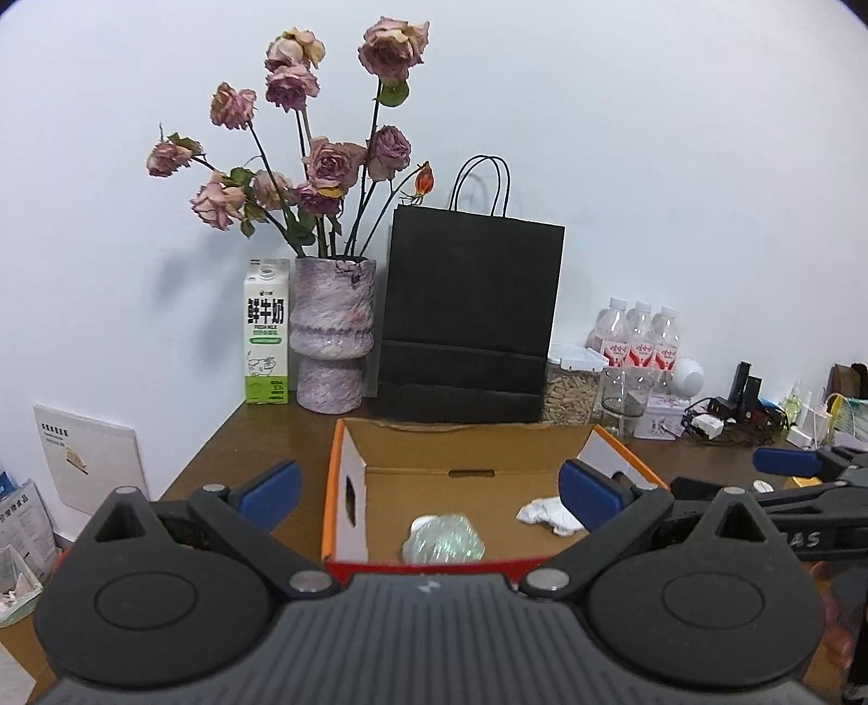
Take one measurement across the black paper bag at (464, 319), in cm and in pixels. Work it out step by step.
True size ≈ 25.1 cm
Edges: (385, 310), (550, 329)
Apparent size = √((550 - 385)² + (329 - 310)²) = 166 px
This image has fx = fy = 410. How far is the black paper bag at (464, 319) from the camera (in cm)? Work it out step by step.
Distance = focal length × true size / apparent size = 410 × 25.1 / 166 = 62.0 cm
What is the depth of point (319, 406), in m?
0.627
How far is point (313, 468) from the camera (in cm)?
47.6
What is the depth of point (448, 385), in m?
0.623
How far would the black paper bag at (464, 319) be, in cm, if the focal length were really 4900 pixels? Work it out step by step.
Distance = focal length × true size / apparent size = 4900 × 25.1 / 166 = 740.9 cm
